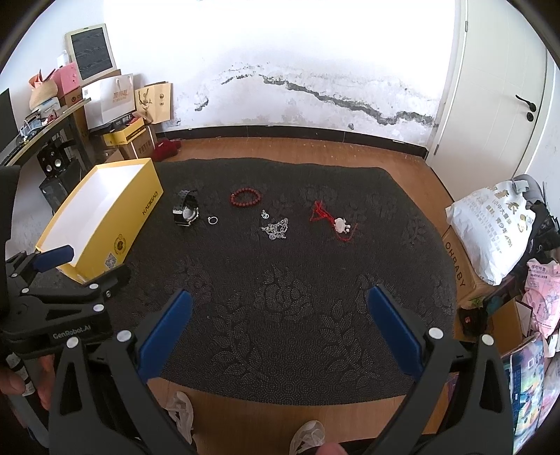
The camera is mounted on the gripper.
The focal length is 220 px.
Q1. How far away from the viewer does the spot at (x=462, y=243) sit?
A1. 645mm

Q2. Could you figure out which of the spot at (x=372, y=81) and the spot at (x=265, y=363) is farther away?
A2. the spot at (x=372, y=81)

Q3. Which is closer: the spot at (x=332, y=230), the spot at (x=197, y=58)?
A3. the spot at (x=332, y=230)

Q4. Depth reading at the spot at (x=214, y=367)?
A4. 250mm

